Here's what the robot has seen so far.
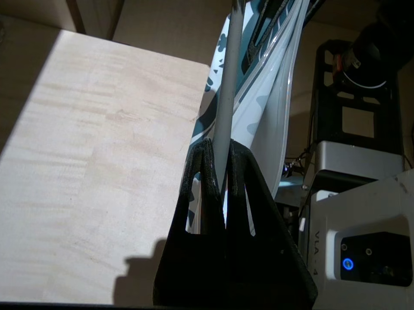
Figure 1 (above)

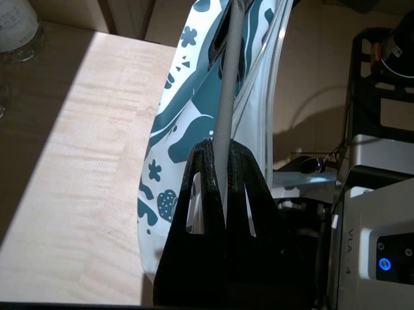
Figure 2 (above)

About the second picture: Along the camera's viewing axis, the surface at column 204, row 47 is 17.7 cm out.
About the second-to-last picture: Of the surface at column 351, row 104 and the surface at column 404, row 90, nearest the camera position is the surface at column 351, row 104.
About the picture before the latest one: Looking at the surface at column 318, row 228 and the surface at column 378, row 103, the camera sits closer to the surface at column 318, row 228.
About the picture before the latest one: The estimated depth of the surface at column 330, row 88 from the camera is 51.1 cm.
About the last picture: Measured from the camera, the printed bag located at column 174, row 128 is 17.0 cm away.
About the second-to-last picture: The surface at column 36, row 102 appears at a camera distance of 26.8 cm.
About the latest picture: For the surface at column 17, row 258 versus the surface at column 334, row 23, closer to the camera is the surface at column 17, row 258.
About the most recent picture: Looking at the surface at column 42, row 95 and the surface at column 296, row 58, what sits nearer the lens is the surface at column 42, row 95.
